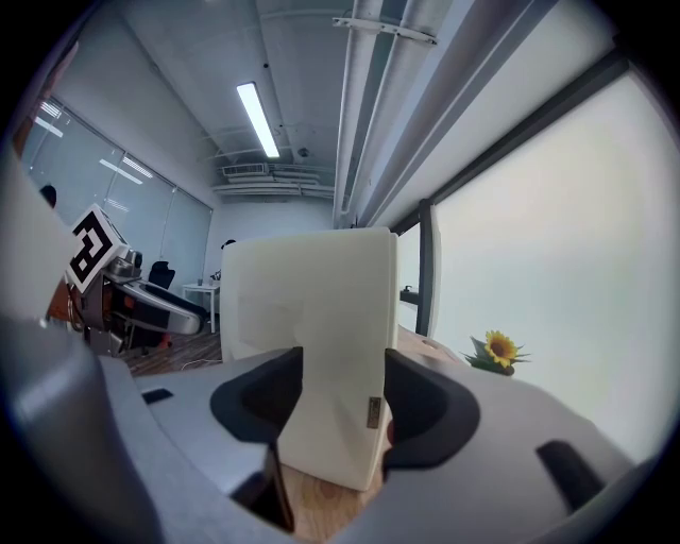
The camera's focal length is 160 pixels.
please estimate depth for the point at (242, 298)
(A) 17 centimetres
(B) 36 centimetres
Answer: (A)
farther from camera: the point at (364, 377) than the point at (451, 253)?
(A) No
(B) Yes
Answer: (A)
Straight-line distance, the point at (364, 377) to the point at (451, 253)?
(A) 219 centimetres
(B) 127 centimetres
(C) 74 centimetres
(D) 43 centimetres
Answer: (B)
Can you tell how far the point at (329, 268) is from the camera?
(A) 14 centimetres
(B) 3 centimetres
(C) 2 centimetres
(D) 7 centimetres
Answer: (A)
What's the range from the camera to the point at (480, 352)?
(A) 58 centimetres
(B) 28 centimetres
(C) 14 centimetres
(D) 7 centimetres
Answer: (B)
